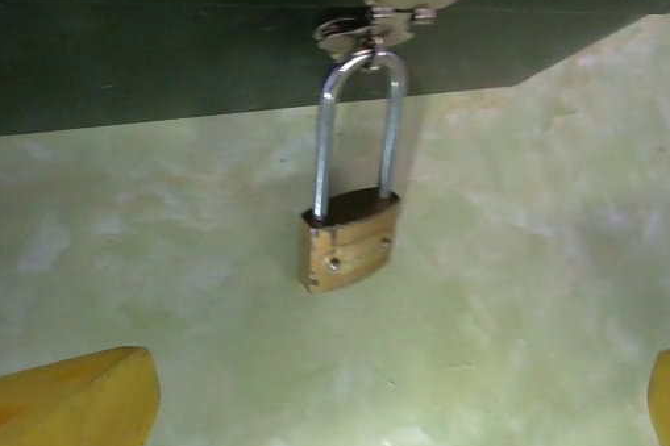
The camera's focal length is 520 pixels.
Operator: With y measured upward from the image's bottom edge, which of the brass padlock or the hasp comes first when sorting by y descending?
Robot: the hasp
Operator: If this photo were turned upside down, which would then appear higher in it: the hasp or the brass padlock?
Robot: the brass padlock
